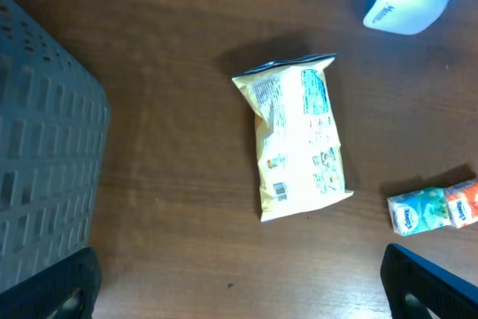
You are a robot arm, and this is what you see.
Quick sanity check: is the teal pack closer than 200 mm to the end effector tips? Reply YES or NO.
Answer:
NO
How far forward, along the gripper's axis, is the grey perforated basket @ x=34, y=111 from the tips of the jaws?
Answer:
Roughly 137 mm
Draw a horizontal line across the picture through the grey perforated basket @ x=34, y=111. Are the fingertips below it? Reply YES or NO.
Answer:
YES
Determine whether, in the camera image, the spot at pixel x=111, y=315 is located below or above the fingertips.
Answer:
Below
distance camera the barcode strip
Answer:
Roughly 387 mm
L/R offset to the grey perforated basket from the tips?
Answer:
157 mm left
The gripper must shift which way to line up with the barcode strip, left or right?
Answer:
Right
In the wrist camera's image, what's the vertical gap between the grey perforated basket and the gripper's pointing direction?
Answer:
11 mm up
